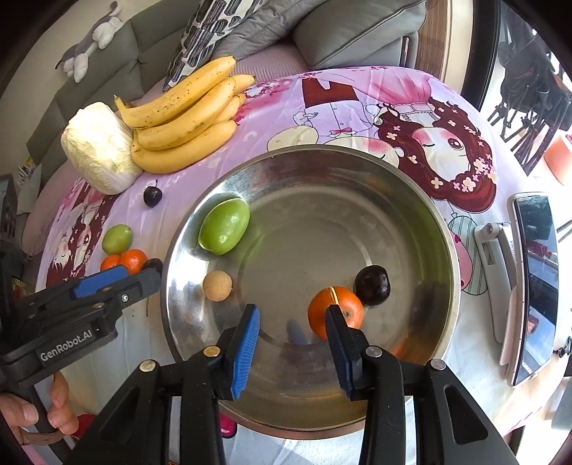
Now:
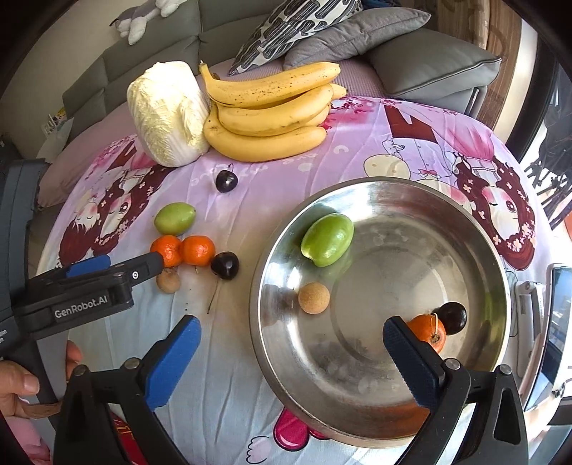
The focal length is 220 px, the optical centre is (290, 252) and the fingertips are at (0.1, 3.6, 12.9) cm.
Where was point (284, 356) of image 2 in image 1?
[197, 345]
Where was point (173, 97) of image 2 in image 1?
[95, 136]
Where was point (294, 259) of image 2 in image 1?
[201, 252]
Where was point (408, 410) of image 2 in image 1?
[338, 396]
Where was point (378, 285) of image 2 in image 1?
[285, 262]
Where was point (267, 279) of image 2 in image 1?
[174, 276]
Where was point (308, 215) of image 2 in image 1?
[205, 208]
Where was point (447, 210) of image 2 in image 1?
[355, 164]
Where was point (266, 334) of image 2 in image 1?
[177, 327]
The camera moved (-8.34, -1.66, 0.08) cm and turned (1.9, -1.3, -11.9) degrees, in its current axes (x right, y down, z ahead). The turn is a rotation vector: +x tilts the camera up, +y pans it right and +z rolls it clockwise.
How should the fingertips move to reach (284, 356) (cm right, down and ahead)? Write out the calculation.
In image 1: (197, 345)
Lens distortion: too large to triangulate
Depth by eye ≈ 15.7 cm
Right of the camera ≈ -0.4 cm
Down from the camera ≈ 8.0 cm
From the fingertips = (right, down, depth) − fingertips = (-0.4, 8.0, 15.7) − (0.1, 3.6, 12.9) = (-0.5, 4.4, 2.8) cm
Between the fingers? no
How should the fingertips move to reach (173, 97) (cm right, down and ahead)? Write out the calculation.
In image 1: (95, 136)
Lens distortion: too large to triangulate
Depth by eye ≈ 18.6 cm
Right of the camera ≈ -14.0 cm
Down from the camera ≈ -18.6 cm
From the fingertips = (right, down, depth) − fingertips = (-14.0, -18.6, 18.6) − (0.1, 3.6, 12.9) = (-14.1, -22.2, 5.7) cm
Between the fingers? no
